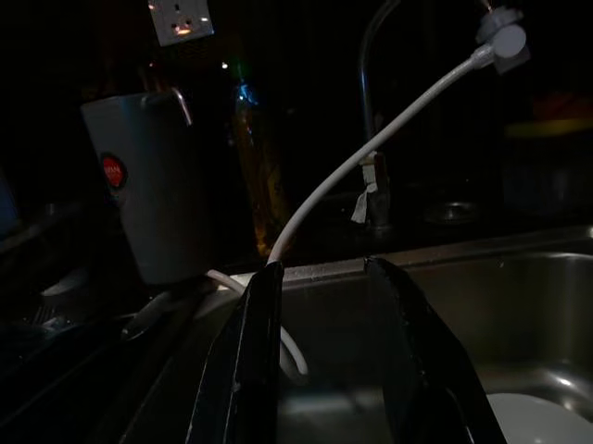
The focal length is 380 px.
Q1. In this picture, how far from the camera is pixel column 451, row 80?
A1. 15.1 inches

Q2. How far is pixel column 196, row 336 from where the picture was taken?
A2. 17.4 inches

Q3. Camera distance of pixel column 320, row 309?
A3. 19.6 inches

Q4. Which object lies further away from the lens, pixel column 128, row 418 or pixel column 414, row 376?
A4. Pixel column 128, row 418

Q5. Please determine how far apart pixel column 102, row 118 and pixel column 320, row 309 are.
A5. 14.0 inches

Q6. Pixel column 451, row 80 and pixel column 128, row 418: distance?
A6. 16.9 inches

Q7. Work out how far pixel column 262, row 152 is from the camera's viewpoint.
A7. 19.6 inches

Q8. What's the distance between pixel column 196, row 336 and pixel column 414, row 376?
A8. 16.5 inches

